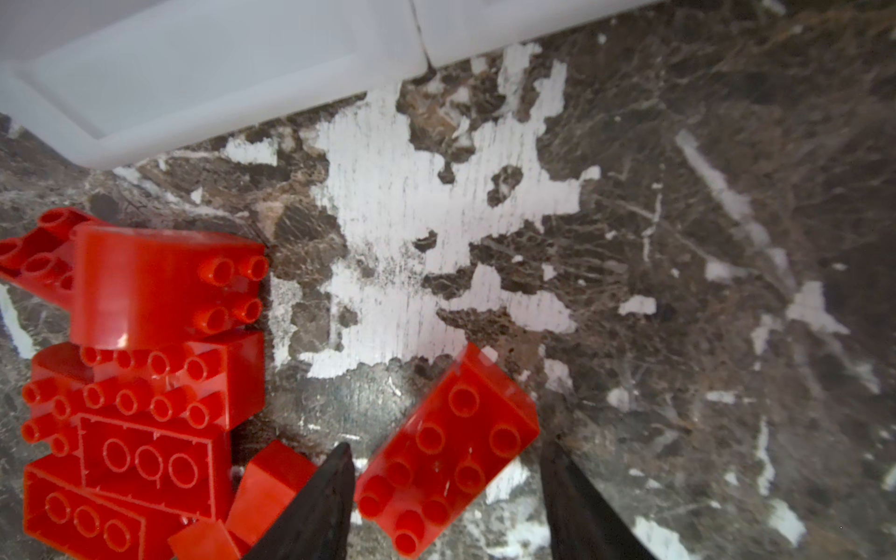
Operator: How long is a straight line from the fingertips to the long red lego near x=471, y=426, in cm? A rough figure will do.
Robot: The gap is 1 cm.
